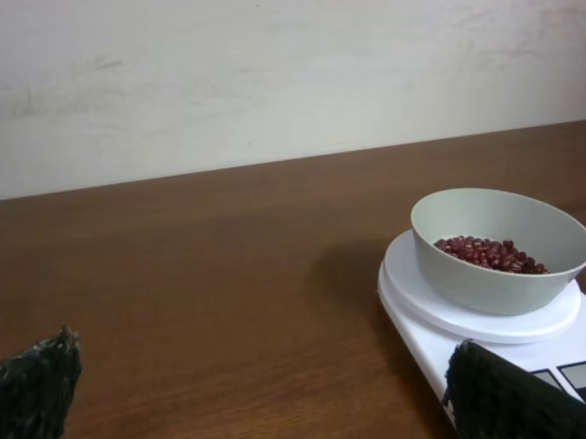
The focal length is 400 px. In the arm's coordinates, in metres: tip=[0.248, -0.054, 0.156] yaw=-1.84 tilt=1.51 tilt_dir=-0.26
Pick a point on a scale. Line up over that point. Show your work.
Scale: at (567, 342)
Spot straight below the gripper: below the picture
Gap right in the picture ≈ 0.197 m
Gap up in the picture ≈ 0.129 m
Picture right, in the arm's axes = (cos(yaw), sin(yaw)) = (cos(-1.84), sin(-1.84)) = (-0.266, -0.964)
Picture up, in the arm's axes = (-sin(yaw), cos(yaw)) = (0.964, -0.266)
Move = gap right × picture right + gap up × picture up = 0.197 × (-0.266, -0.964) + 0.129 × (0.964, -0.266) = (0.072, -0.224) m
New position = tip + move = (0.248, -0.054) + (0.072, -0.224) = (0.320, -0.278) m
Distance to move = √(0.072² + (-0.224)²) = 0.235 m
Lined up before the move (within 0.02 m)? 0.235 ≥ 0.02, so no
